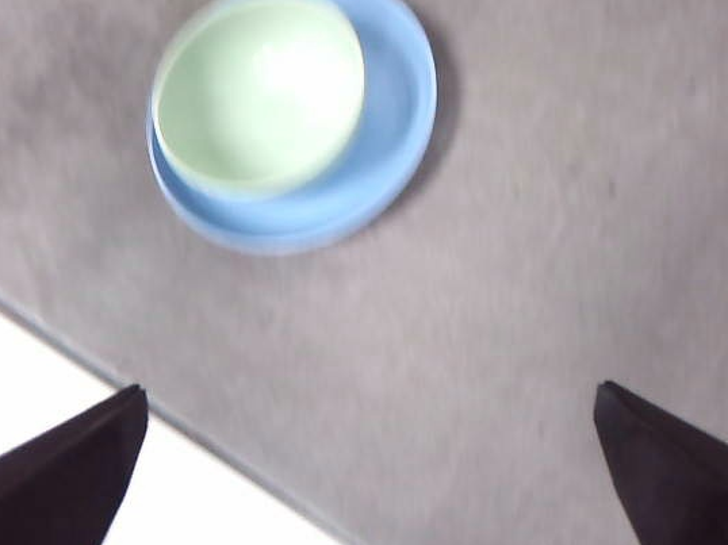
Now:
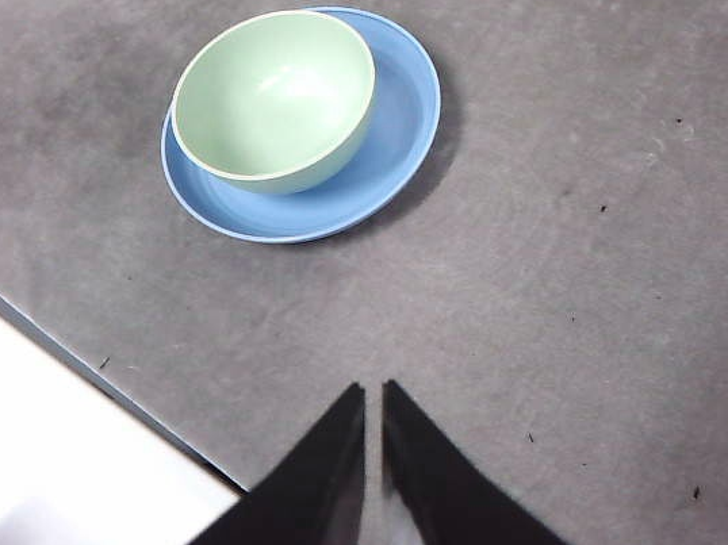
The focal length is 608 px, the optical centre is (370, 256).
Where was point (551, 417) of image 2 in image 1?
[561, 410]
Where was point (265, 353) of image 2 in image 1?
[277, 355]
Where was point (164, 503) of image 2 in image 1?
[195, 505]
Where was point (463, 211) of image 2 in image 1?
[466, 197]
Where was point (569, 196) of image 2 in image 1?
[576, 176]
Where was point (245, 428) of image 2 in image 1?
[265, 430]
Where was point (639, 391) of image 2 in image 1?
[648, 381]
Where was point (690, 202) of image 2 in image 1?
[702, 177]
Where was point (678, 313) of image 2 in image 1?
[688, 299]
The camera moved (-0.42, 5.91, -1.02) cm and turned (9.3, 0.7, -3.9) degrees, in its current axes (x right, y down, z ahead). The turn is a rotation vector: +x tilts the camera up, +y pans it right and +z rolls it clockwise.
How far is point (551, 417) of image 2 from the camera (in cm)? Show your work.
In image 1: (561, 410)
Lens distortion: small
Corrected for the turn = (561, 410) rotated by (-9.3, -0.7, 3.9) degrees = (549, 533)
Disparity in y = 533 - 417 = 116 px
Pixels from centre = 533 - 256 = 277 px
Depth = (focal length · move down - pixels from centre · move ahead) / disparity = (608 · 5.91 - 277 · (-1.02)) / 116 = (3593.28 - (-282.54)) / 116 = 3875.82 / 116 = 33.4 cm
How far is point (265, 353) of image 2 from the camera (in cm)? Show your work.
In image 1: (277, 355)
Lens distortion: small
Corrected for the turn = (277, 355) rotated by (-9.3, -0.7, 3.9) degrees = (255, 453)
Disparity in y = 453 - 353 = 100 px
Pixels from centre = 453 - 256 = 197 px
Depth = (focal length · move down - pixels from centre · move ahead) / disparity = (608 · 5.91 - 197 · (-1.02)) / 100 = (3593.28 - (-200.94)) / 100 = 3794.22 / 100 = 37.9 cm
